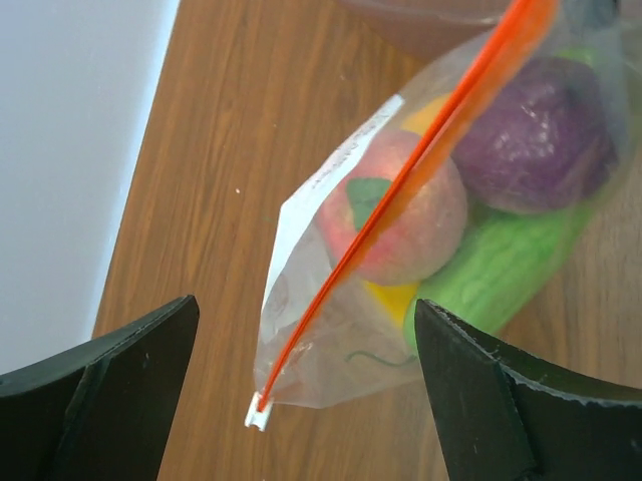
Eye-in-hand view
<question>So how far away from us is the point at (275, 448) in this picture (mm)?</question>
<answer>375 millimetres</answer>
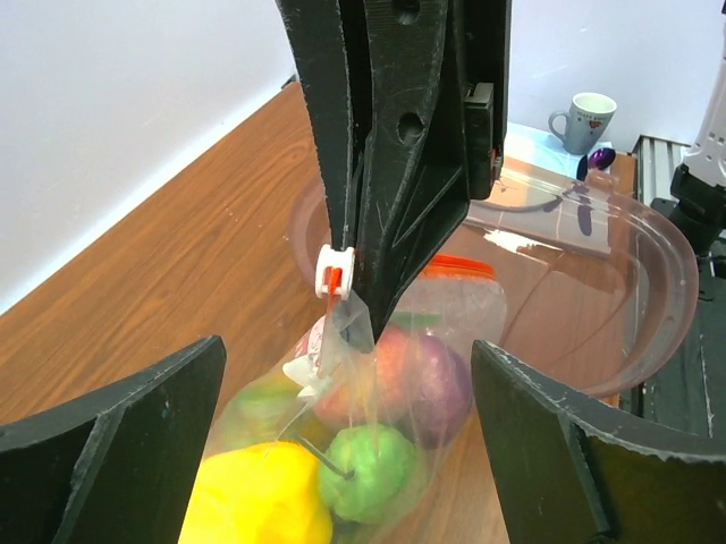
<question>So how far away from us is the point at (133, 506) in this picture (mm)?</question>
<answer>90 millimetres</answer>
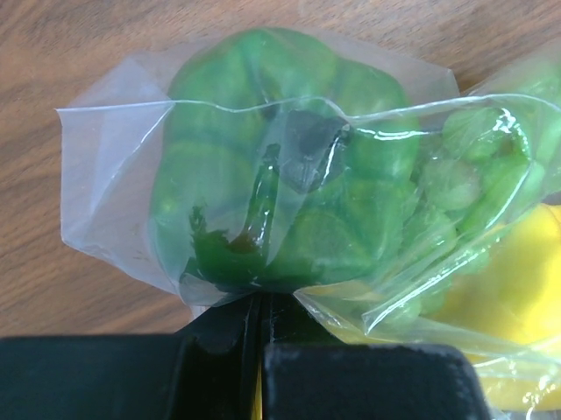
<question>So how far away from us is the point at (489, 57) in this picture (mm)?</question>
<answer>144 millimetres</answer>
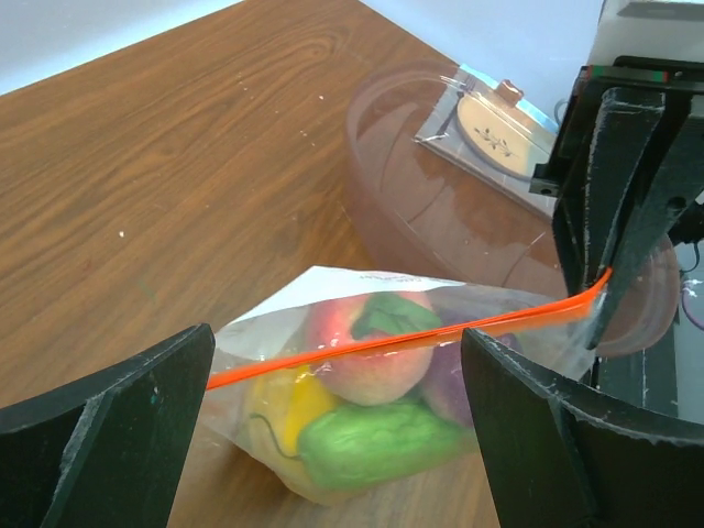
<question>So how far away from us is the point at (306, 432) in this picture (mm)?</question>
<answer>226 millimetres</answer>
